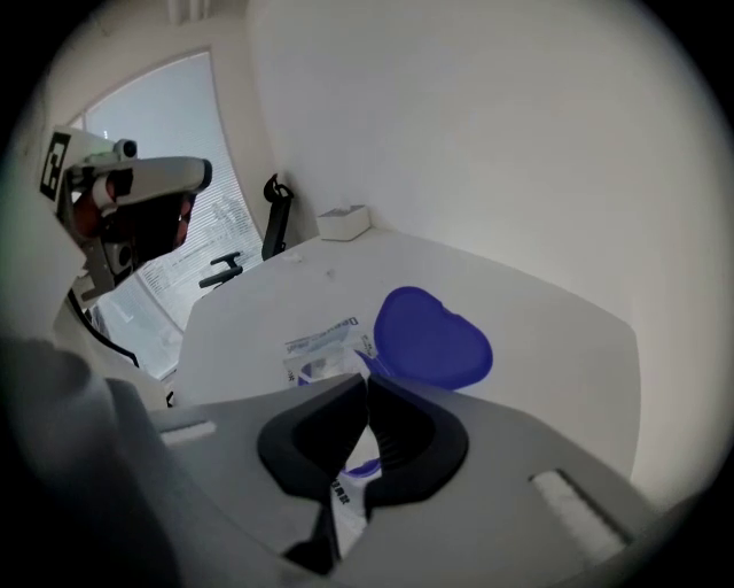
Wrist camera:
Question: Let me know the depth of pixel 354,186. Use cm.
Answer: 49.5cm

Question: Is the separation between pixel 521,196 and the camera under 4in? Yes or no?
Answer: no

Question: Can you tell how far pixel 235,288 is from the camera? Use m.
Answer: 0.359m

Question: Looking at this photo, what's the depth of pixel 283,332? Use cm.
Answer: 23.1cm

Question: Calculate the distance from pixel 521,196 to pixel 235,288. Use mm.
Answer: 595mm

